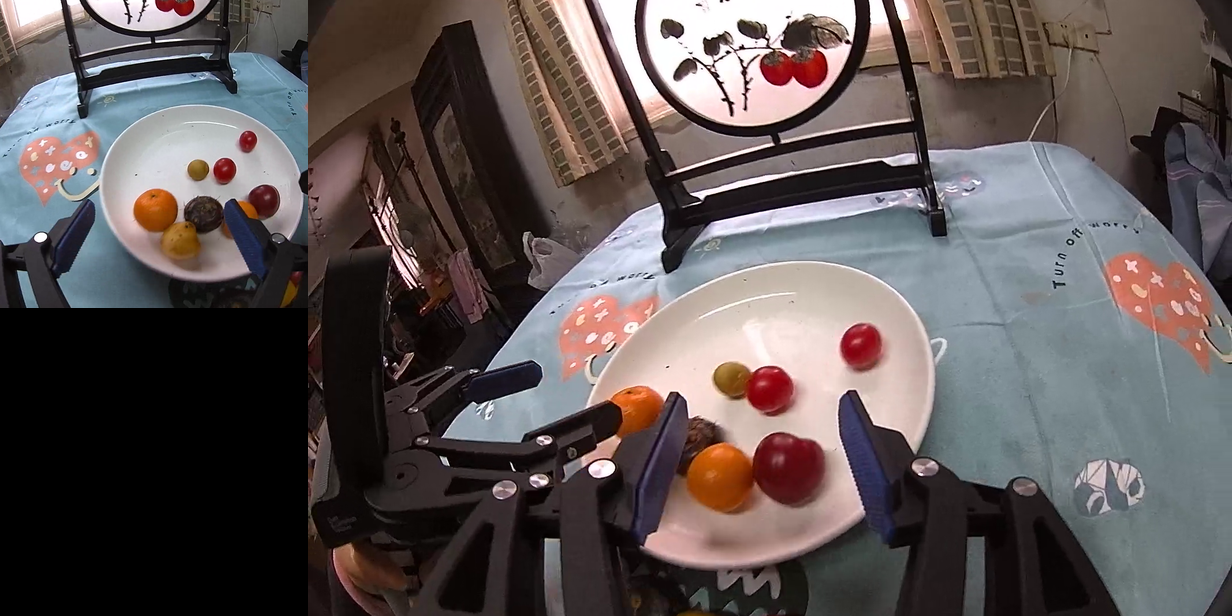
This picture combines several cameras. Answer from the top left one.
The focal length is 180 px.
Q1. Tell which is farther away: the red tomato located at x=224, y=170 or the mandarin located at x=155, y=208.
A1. The more distant is the red tomato.

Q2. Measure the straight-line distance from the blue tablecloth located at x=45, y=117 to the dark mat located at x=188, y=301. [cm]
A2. I get 43.5 cm.

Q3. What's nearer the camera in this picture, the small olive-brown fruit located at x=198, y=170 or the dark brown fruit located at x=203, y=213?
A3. The dark brown fruit is closer.

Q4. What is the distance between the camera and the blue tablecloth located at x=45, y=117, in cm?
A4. The blue tablecloth located at x=45, y=117 sits about 36.3 cm away.

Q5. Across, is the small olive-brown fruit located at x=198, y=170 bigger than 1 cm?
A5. Yes.

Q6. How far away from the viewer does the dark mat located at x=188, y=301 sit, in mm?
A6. 130 mm from the camera.

